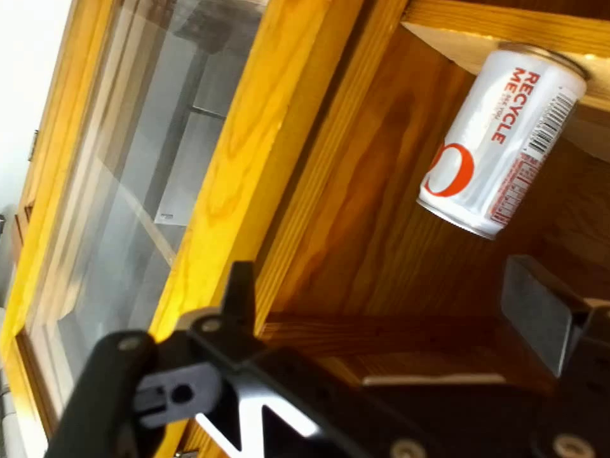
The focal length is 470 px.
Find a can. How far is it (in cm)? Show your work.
Position in the image: (529, 86)
Edges: (451, 222), (549, 51)
Apparent size = √((549 − 451)² + (222 − 51)²) = 197 px
True size ≈ 11.1 cm
Distance from the camera = focal length × true size / apparent size = 470 × 11.1 / 197 = 26.5 cm
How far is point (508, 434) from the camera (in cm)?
8.3
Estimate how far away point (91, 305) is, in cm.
55.1
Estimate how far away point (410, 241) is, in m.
0.501
